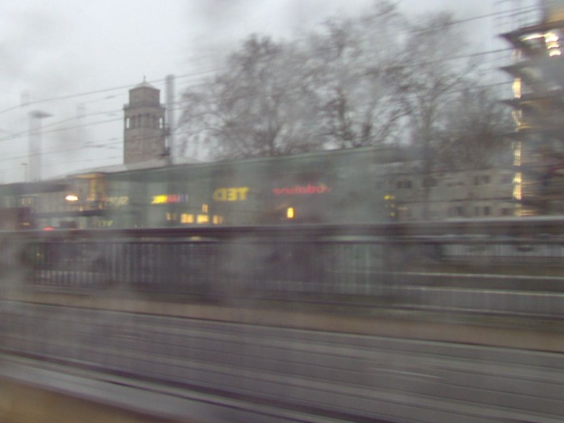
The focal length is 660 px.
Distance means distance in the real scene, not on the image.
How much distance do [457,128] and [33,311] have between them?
51.1 m

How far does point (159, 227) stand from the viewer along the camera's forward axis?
49.5 ft

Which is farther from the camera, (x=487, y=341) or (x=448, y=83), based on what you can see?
(x=448, y=83)

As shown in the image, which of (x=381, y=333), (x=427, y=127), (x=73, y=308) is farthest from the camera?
(x=427, y=127)

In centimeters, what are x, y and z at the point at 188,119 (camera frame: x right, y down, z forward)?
(-897, -864, 6334)

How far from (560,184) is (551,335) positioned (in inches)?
1513

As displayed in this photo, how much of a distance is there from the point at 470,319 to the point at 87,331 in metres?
6.58

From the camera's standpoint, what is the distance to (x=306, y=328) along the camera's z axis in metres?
9.67

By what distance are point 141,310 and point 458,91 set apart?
187 feet

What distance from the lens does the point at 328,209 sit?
12.6 m

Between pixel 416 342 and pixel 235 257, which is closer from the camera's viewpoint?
pixel 416 342

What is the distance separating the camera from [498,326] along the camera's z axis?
841cm

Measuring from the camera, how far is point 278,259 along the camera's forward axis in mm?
13134

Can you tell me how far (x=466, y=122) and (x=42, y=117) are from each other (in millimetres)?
43834

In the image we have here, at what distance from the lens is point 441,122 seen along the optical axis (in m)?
58.8

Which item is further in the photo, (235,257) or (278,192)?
(278,192)

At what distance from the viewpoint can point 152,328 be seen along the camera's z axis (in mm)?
11274

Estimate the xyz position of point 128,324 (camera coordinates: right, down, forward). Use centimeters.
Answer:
(-272, 196, 1146)

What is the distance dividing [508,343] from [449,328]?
664mm

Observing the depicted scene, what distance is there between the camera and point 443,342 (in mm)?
8670

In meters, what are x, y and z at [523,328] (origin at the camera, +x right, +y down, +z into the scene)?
(2.70, 1.32, 8.25)

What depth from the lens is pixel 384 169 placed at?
1198cm

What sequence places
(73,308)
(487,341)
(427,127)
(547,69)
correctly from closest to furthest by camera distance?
1. (487,341)
2. (73,308)
3. (547,69)
4. (427,127)
